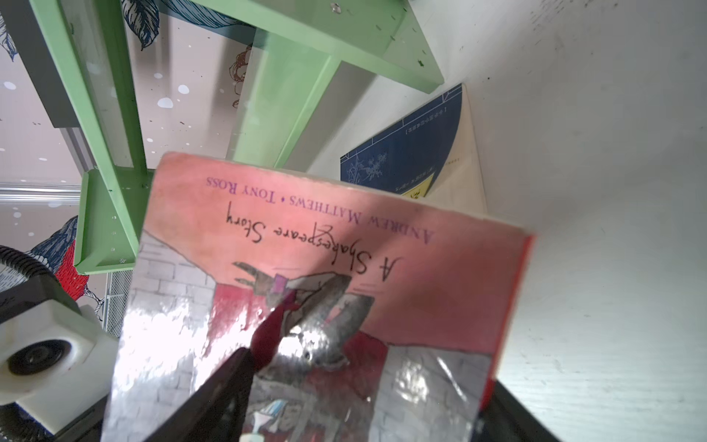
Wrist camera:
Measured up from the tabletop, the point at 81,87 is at 269 mm.
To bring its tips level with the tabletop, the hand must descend 169 mm.
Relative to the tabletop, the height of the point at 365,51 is 101 mm.
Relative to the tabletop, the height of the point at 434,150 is 17 mm.
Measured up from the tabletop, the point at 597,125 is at 0 mm.
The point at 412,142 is 16 mm above the tabletop.
